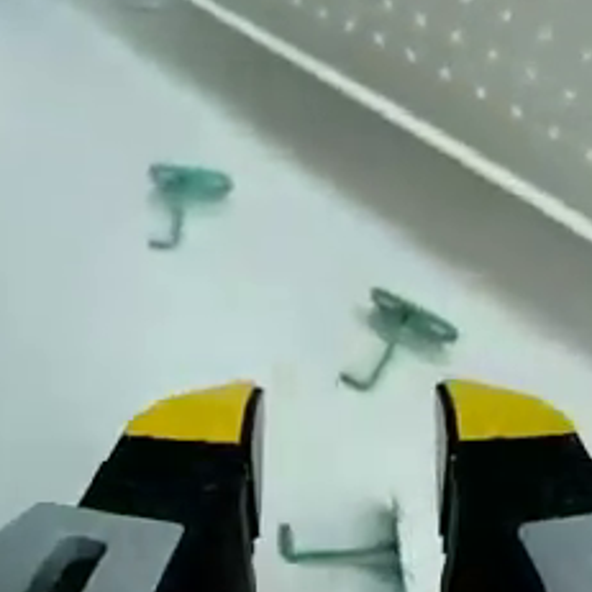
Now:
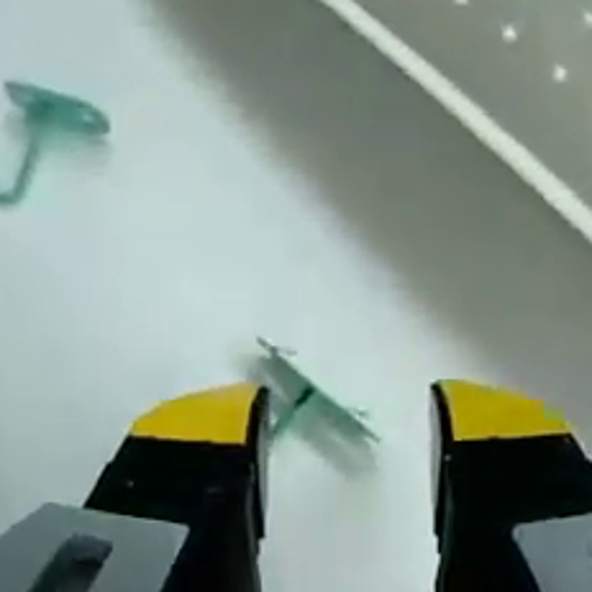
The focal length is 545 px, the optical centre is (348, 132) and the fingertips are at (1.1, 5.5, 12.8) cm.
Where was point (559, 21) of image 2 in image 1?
[547, 98]
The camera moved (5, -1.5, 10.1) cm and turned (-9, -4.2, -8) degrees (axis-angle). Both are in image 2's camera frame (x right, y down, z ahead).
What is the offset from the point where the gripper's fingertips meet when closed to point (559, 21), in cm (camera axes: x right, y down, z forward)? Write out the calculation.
Same point in image 1: (547, 98)
Lens distortion: too large to triangulate
Estimated depth ≈ 18.5 cm
Right of the camera ≈ 7.7 cm
Down from the camera ≈ -4.1 cm
From the fingertips = (right, down, depth) - fingertips = (7.7, -4.1, 18.5) - (1.1, 5.5, 12.8) = (6.6, -9.6, 5.7) cm
Between the fingers? no
